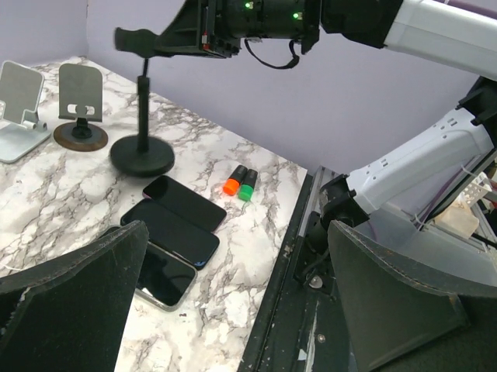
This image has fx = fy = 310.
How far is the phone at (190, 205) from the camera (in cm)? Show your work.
Physical span ≈ 14.6 cm
Endpoints: (150, 183), (220, 222)
Apparent span = √((220 - 150)² + (222 - 183)²) = 80 px
Distance from the camera = focal length · physical span / apparent span = 310 · 14.6 / 80 = 56.6 cm
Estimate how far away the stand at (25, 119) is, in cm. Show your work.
Physical span ≈ 14.0 cm
Endpoints: (25, 67), (25, 153)
Apparent span = 153 - 67 = 86 px
Distance from the camera = focal length · physical span / apparent span = 310 · 14.0 / 86 = 50.5 cm
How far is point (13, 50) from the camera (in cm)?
68.0
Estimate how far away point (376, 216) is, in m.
0.755
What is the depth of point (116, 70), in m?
0.876
